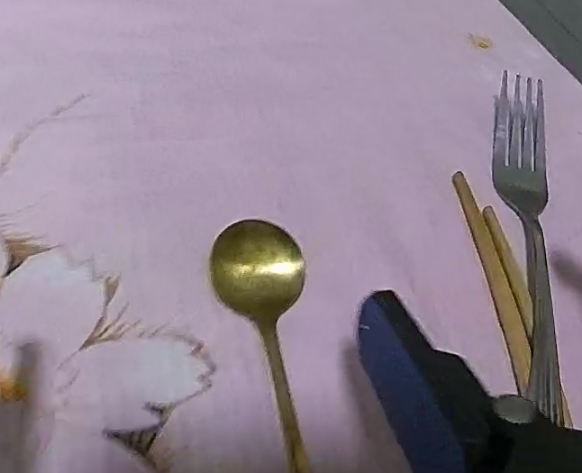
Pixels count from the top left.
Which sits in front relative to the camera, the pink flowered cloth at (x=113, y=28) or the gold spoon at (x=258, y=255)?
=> The gold spoon is in front.
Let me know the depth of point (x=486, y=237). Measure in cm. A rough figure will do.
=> The camera is 19 cm from point (x=486, y=237).
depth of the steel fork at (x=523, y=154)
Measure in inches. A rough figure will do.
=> It's 9 in away.
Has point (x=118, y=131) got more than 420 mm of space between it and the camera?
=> No.
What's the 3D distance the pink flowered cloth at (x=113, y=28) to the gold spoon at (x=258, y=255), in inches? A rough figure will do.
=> 5 in or so.
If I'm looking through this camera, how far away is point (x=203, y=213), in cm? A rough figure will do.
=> Roughly 17 cm from the viewpoint.
